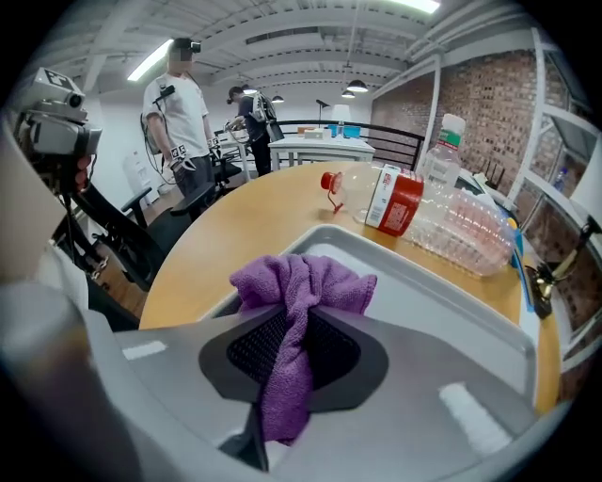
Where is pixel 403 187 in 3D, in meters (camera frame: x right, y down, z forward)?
(0.134, -0.063, 0.152)

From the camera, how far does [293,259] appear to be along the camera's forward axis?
0.120 meters

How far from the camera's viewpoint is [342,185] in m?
0.217

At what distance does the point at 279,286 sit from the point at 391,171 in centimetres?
19.8

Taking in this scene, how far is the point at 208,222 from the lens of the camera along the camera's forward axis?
246 millimetres

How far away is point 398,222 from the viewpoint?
0.562 feet

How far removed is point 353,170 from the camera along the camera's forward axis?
205mm

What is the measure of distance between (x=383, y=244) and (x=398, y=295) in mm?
90

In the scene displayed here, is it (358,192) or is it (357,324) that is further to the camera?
(358,192)

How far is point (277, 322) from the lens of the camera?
92mm

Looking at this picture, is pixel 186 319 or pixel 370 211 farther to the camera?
pixel 370 211

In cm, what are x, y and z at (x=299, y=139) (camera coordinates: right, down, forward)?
(-0.3, -86.7, 111.7)

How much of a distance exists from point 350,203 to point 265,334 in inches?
8.10

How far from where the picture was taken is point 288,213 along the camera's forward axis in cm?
26.3

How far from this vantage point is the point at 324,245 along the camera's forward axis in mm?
179

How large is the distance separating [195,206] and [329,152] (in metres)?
0.936

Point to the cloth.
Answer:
(304, 287)

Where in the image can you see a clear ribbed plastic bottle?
(461,226)

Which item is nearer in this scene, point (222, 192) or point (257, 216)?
point (257, 216)
